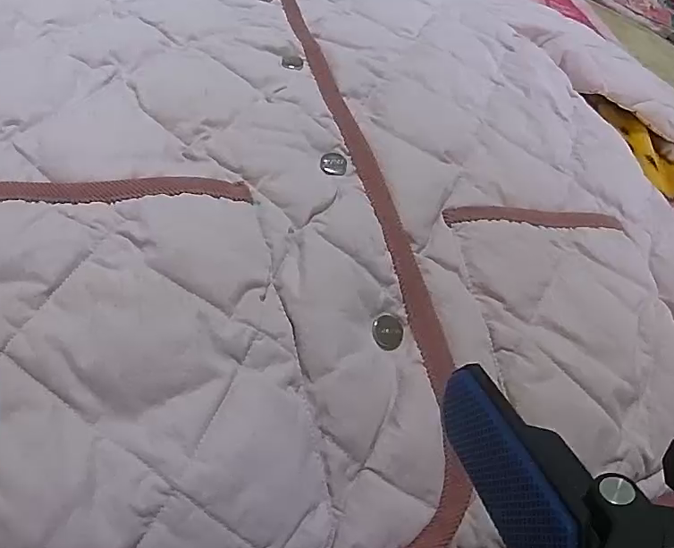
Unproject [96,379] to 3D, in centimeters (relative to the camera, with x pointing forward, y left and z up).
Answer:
(17.6, 8.2, -3.8)

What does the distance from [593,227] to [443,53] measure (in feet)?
0.63

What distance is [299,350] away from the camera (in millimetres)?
214

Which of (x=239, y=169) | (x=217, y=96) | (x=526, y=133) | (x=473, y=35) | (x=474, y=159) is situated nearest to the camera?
(x=239, y=169)

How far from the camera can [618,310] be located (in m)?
0.28

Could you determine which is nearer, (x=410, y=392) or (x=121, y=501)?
(x=121, y=501)

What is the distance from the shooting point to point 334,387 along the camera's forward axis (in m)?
0.21

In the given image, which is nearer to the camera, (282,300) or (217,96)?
(282,300)

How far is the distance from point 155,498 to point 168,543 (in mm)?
17

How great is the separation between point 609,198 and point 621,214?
0.045 feet

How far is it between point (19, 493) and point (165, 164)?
162mm

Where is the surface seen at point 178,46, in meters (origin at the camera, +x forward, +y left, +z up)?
(0.320, 0.098, 0.146)

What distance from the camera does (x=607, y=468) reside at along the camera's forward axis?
0.22 m

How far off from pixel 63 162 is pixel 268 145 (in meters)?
0.10

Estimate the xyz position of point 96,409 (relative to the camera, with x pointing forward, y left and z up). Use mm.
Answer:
(171, 79, -48)

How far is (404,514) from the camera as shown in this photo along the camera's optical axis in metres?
0.19

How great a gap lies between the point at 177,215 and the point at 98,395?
85 mm

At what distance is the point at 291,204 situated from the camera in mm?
257

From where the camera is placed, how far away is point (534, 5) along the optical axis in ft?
1.72

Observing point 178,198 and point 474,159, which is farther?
point 474,159

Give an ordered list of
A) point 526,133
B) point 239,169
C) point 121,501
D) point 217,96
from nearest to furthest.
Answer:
point 121,501, point 239,169, point 217,96, point 526,133

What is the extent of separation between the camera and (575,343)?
254mm

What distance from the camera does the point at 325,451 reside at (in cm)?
19.8
